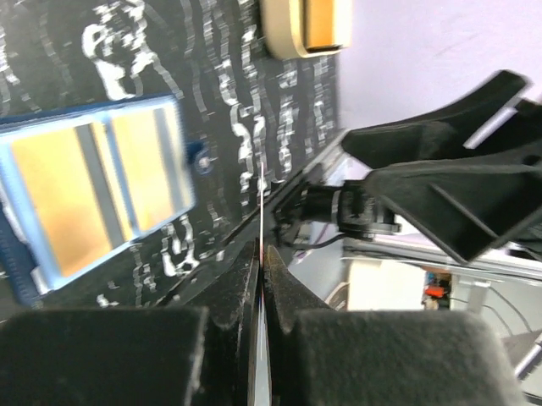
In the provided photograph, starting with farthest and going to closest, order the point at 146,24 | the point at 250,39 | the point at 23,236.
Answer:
1. the point at 250,39
2. the point at 146,24
3. the point at 23,236

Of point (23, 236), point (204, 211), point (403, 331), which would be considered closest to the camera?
point (403, 331)

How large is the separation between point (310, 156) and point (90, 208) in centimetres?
42.1

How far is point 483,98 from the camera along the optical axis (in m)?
0.214

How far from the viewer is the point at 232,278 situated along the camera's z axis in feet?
0.322

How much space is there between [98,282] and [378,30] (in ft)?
2.132

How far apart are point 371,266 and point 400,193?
74.3cm

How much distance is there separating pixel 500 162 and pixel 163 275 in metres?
0.257

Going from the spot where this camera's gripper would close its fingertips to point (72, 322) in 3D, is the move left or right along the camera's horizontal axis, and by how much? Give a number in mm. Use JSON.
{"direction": "left", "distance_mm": 18}

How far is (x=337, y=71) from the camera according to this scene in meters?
0.653

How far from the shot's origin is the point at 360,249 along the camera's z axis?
838mm

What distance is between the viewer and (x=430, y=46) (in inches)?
23.83

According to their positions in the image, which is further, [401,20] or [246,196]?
[401,20]

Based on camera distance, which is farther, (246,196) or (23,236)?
(246,196)

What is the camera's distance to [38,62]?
183 mm

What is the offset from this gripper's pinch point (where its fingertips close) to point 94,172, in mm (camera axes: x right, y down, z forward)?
(-106, -39, 59)

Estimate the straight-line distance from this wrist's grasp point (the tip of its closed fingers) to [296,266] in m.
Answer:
0.438

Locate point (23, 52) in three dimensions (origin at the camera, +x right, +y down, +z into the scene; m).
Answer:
(-0.130, -0.082, 0.176)

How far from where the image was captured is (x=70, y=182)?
19.6 cm

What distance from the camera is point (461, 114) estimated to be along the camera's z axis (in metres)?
0.215

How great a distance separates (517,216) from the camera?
0.598 ft

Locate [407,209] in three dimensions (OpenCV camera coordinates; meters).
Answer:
(0.082, 0.002, 0.190)

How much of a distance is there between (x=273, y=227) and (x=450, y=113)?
296 millimetres

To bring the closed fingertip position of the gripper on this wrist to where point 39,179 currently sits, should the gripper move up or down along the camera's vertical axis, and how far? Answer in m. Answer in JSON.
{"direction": "up", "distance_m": 0.033}

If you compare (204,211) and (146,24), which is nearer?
(146,24)

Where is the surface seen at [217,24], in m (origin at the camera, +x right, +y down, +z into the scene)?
(-0.046, -0.174, 0.316)
